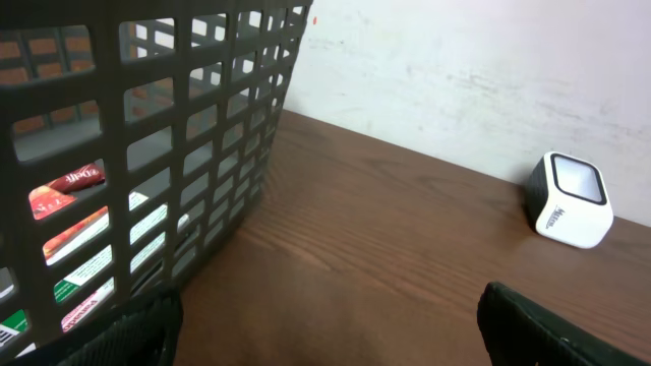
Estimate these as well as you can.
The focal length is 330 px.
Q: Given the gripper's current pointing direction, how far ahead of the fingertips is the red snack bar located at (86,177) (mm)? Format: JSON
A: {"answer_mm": 205}
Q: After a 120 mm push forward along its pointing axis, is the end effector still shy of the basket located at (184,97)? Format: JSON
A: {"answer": false}
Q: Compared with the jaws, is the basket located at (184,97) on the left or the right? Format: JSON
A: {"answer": "left"}
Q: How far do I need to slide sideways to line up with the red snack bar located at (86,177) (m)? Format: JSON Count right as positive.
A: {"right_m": -0.224}
